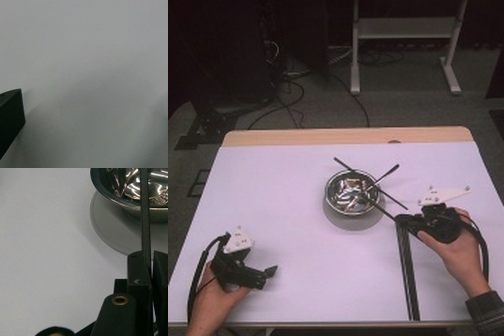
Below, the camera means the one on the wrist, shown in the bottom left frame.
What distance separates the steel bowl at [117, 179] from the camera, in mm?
About 236 mm

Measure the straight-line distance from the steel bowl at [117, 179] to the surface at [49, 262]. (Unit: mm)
About 122 mm

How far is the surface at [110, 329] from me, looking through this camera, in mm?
About 57 mm

